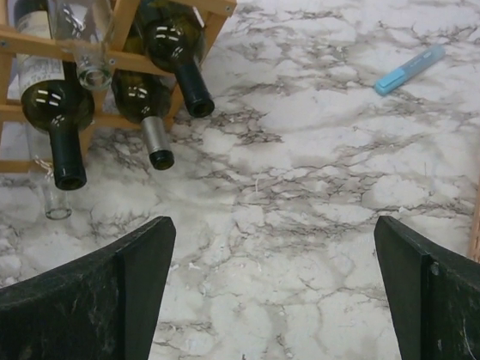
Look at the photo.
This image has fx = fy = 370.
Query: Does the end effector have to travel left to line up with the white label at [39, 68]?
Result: yep
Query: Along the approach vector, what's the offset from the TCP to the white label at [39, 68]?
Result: 276 millimetres
